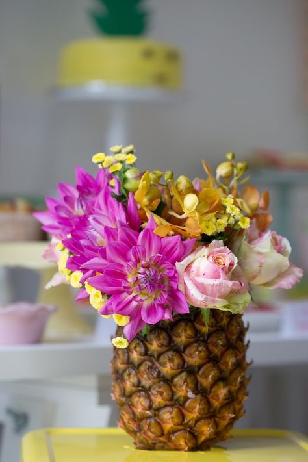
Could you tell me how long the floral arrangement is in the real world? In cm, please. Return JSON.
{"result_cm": 22.7}
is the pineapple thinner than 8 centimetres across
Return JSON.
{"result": false}
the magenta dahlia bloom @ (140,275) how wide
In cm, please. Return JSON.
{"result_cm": 9.6}
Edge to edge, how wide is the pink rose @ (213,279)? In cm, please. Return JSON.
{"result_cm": 6.8}
